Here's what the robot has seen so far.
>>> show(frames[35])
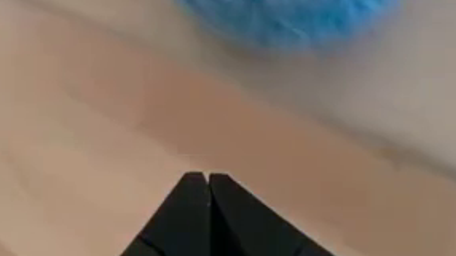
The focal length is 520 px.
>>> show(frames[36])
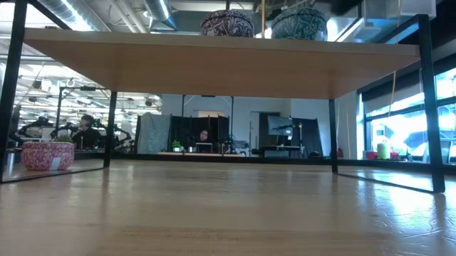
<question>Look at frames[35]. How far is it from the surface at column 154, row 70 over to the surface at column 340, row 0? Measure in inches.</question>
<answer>7.9 inches</answer>
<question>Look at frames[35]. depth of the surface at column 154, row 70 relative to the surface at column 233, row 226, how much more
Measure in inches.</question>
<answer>8.3 inches</answer>
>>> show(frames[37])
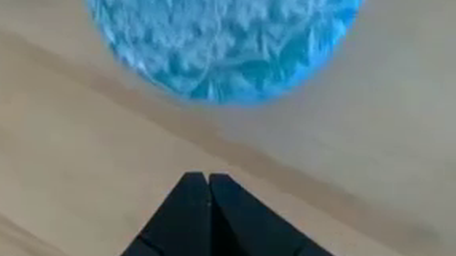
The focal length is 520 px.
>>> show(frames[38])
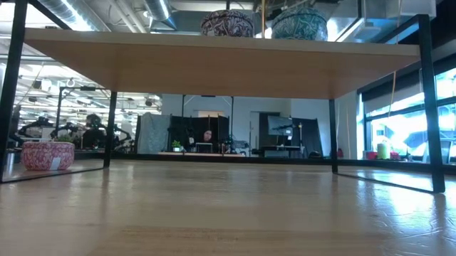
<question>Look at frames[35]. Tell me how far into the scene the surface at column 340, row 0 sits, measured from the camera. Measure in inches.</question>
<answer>4.1 inches</answer>
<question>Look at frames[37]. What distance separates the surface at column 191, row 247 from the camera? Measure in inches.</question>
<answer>2.9 inches</answer>
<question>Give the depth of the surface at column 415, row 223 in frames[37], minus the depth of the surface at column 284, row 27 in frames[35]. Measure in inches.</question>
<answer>7.2 inches</answer>
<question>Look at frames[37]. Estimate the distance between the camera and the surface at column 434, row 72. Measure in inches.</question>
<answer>11.4 inches</answer>
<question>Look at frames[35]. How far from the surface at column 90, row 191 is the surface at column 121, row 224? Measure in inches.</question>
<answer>1.0 inches</answer>
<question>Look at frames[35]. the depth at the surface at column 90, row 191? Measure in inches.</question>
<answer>11.1 inches</answer>
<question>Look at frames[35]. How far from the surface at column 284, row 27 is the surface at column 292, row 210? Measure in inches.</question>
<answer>6.6 inches</answer>
